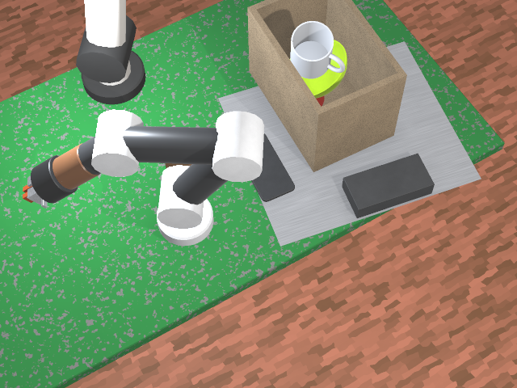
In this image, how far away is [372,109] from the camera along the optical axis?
1890 millimetres

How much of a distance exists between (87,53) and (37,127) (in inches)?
8.84

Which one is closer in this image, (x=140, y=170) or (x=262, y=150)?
(x=262, y=150)

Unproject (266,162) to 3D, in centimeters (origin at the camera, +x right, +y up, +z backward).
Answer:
(1.6, 6.6, -199.5)

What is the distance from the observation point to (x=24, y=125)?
205.6 centimetres

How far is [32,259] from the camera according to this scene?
74.69 inches

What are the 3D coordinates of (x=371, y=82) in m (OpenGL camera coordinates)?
(0.240, 0.237, -1.992)

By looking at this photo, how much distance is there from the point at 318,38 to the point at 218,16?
353 mm

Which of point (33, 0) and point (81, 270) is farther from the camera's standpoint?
point (33, 0)

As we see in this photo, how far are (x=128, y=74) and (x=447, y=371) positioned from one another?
116.3 centimetres

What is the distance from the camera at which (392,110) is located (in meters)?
1.934

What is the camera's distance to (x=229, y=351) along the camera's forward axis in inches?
99.42

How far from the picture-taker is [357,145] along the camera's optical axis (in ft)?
6.519

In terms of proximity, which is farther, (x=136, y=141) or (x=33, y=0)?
(x=33, y=0)

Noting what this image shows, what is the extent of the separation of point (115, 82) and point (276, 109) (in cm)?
35.5

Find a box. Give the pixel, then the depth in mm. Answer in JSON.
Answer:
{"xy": [388, 185], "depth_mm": 1929}

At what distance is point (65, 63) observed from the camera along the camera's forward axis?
9.845 ft

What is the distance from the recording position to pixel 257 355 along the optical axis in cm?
251.9
